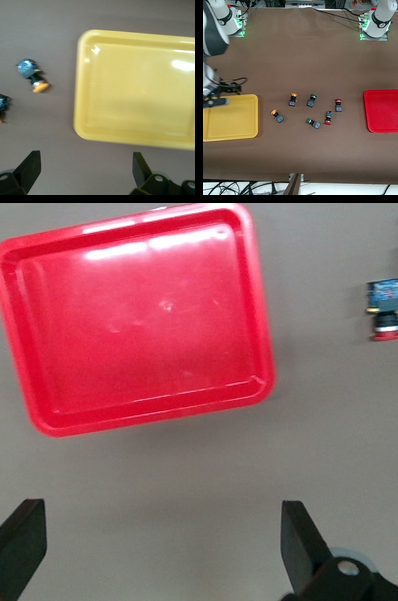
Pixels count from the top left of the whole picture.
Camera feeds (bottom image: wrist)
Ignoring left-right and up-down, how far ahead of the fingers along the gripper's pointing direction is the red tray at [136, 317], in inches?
It's 14.9 in.
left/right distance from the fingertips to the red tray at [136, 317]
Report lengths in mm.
For the red tray at [136, 317]: 62 mm to the left.
